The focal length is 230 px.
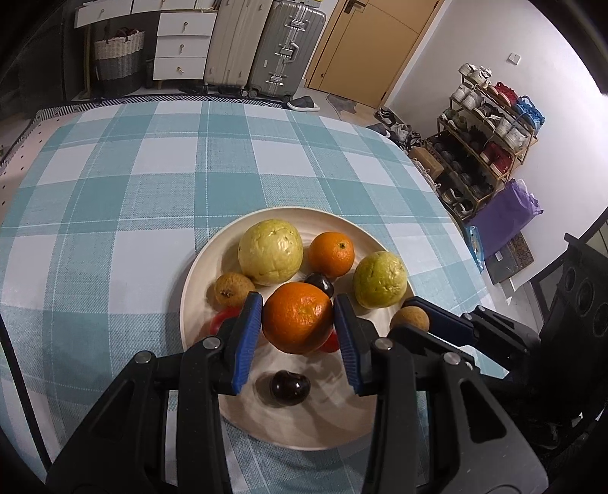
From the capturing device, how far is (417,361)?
6.4 centimetres

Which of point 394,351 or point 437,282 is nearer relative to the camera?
point 394,351

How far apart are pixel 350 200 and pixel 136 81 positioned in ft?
6.07

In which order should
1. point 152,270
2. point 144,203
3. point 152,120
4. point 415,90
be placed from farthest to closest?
point 415,90 → point 152,120 → point 144,203 → point 152,270

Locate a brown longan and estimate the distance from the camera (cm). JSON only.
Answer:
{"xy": [234, 291], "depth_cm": 16.4}

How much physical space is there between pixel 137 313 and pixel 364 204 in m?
0.31

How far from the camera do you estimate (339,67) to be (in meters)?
1.91

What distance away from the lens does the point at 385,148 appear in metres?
0.49

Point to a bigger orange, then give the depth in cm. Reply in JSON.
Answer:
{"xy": [298, 317], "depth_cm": 10.2}

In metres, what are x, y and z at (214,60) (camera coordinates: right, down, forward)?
(-0.578, -1.217, 1.183)

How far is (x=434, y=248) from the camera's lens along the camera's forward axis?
33.6cm

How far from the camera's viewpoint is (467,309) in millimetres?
288

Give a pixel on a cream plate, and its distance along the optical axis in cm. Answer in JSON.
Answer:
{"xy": [215, 262], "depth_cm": 18.6}

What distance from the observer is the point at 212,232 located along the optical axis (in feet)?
0.73

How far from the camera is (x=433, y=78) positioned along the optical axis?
1713 millimetres

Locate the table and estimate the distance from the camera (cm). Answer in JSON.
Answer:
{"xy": [114, 190], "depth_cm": 20.3}

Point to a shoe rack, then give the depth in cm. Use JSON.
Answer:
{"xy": [486, 141], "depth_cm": 122.2}

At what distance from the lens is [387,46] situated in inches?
66.34

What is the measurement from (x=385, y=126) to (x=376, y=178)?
214.5 cm

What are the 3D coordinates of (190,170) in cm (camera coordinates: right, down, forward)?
(-13.3, -8.3, 25.8)

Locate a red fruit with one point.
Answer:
(224, 317)

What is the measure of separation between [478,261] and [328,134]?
0.92m

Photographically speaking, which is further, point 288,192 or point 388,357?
point 288,192
